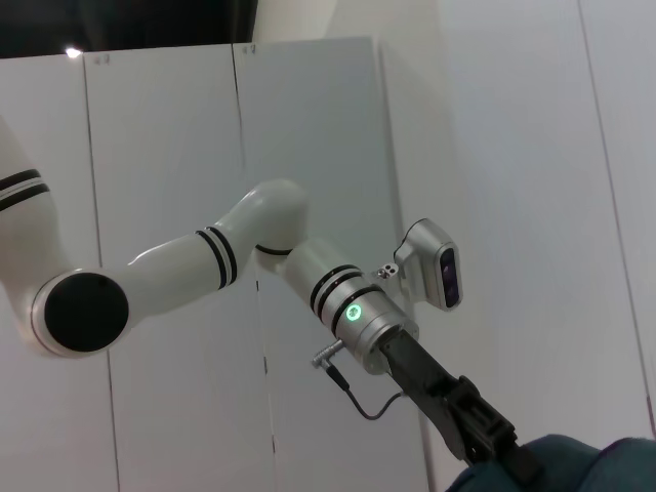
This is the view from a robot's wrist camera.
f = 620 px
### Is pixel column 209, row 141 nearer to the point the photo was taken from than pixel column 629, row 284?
no

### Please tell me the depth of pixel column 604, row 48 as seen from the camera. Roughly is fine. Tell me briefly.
I'd say 0.7 m.

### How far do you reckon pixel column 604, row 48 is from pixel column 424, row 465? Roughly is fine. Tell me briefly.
Somewhere around 1.1 m.

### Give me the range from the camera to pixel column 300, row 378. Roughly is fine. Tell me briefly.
The depth is 1.5 m.

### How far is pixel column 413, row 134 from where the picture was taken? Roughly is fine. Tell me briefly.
The camera is 1.4 m from pixel column 413, row 134.

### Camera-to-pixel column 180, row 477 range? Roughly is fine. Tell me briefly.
1.4 m, roughly.

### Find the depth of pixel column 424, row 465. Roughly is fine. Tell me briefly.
Approximately 1.5 m.

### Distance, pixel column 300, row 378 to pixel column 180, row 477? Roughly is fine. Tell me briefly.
They're about 0.4 m apart.

